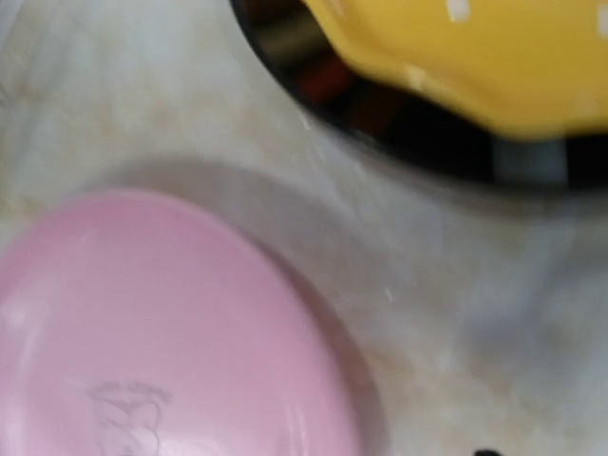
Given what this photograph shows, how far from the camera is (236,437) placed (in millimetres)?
182

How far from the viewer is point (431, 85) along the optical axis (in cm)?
13.1

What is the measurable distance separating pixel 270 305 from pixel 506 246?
0.09 metres

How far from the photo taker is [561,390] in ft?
0.50

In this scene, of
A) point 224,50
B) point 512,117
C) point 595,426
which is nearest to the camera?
point 512,117

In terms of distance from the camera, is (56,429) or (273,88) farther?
(56,429)

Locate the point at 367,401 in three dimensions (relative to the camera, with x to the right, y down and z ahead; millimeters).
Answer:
(25, 64, 172)

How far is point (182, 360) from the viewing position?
0.626 ft

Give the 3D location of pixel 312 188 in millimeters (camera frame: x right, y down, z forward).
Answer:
(5, -15, 180)

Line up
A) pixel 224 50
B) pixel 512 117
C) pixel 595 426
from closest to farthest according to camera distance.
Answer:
pixel 512 117, pixel 595 426, pixel 224 50

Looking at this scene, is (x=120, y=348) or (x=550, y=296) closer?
(x=550, y=296)

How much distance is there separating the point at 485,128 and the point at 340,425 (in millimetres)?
117

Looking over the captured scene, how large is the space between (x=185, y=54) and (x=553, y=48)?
14.3cm

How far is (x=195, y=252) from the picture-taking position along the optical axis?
19.0cm

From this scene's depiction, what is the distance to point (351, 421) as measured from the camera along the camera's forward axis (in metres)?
0.17

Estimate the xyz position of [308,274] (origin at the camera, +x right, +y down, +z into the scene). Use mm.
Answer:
(3, 17, 179)

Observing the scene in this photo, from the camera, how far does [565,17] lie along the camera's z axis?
133 mm

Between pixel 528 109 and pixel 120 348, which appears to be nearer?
pixel 528 109

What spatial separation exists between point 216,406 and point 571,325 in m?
0.14

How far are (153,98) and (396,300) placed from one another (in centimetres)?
13.1

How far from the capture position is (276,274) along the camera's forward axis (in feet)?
0.60

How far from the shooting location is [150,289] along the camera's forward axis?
0.20 meters

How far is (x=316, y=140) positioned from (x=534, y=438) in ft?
0.45
